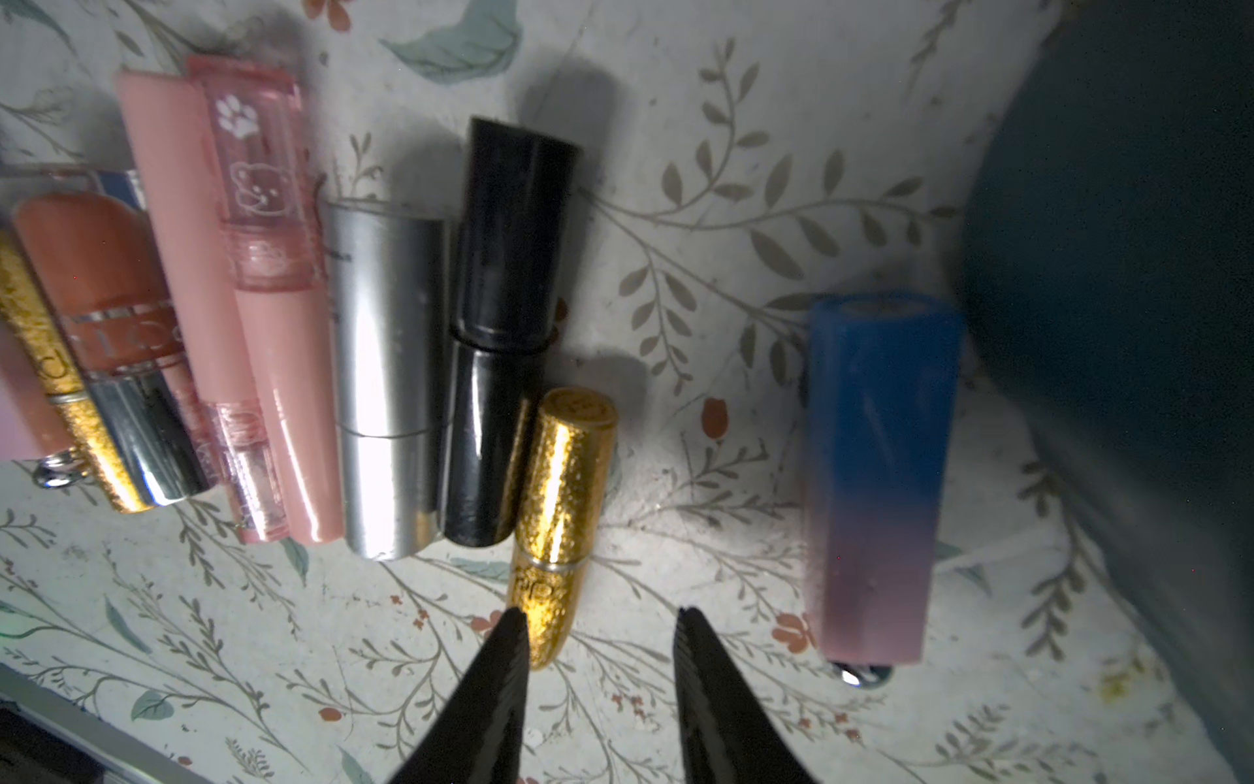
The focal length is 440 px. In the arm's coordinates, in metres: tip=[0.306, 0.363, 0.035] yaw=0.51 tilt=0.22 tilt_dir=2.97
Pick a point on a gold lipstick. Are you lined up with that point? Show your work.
Gold lipstick: at (567, 502)
Spot straight below the gripper: (628, 557)
Gap right in the picture ~ -0.011 m
Gap up in the picture ~ 0.026 m
Picture right, in the arm's axes = (cos(yaw), sin(yaw)) = (cos(0.51), sin(0.51)) = (0.873, 0.488)
Picture up, in the arm's axes = (-sin(yaw), cos(yaw)) = (-0.488, 0.873)
Move = gap right * picture right + gap up * picture up = -0.011 * (0.873, 0.488) + 0.026 * (-0.488, 0.873) = (-0.022, 0.017) m
Target = tip + move = (0.306, 0.363) + (-0.022, 0.017) = (0.284, 0.380) m
Distance to move = sqrt((-0.022)**2 + 0.017**2) = 0.028 m
Lined up (within 0.02 m)? 0.028 >= 0.02, so no
